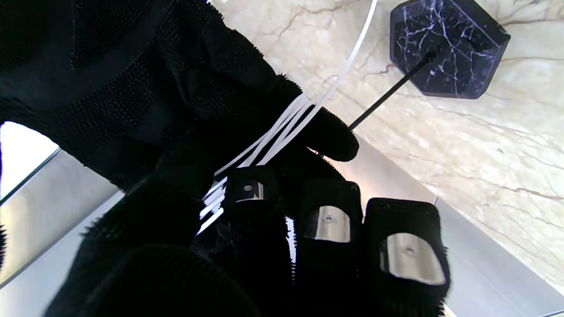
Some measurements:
> depth from camera for the surface at (x=538, y=227)
[A] 9.9 inches [B] 5.4 inches
A
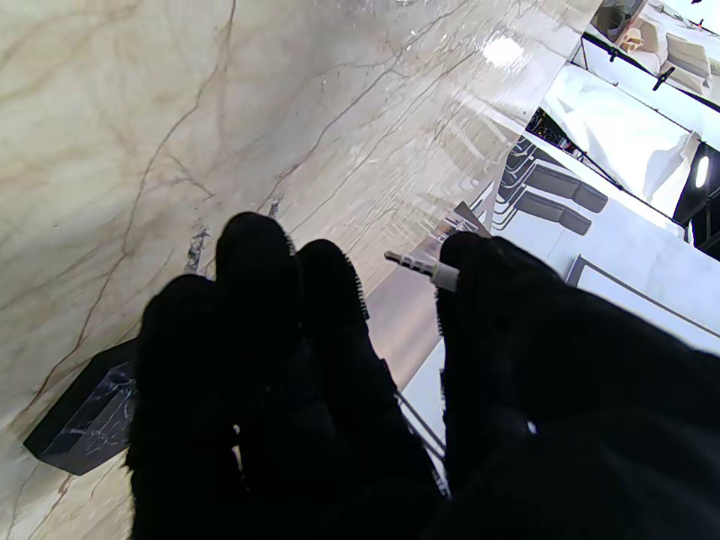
> depth from camera for the surface at (x=208, y=22)
[A] 5.3 inches [B] 9.0 inches
A
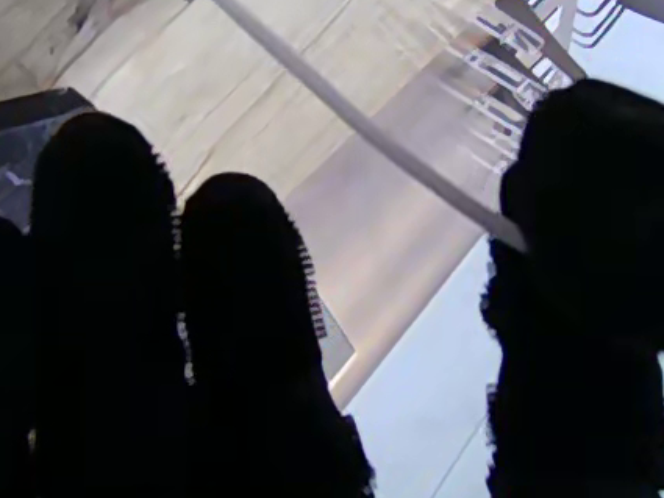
> depth from camera for the surface at (x=458, y=286)
[A] 12.6 inches [B] 18.9 inches [C] 42.8 inches [D] 28.4 inches
D
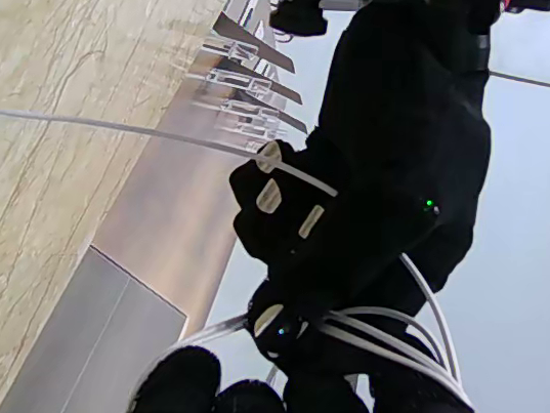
> depth from camera for the surface at (x=384, y=250)
[A] 16.0 inches [B] 10.4 inches [C] 6.7 inches [D] 4.3 inches
C
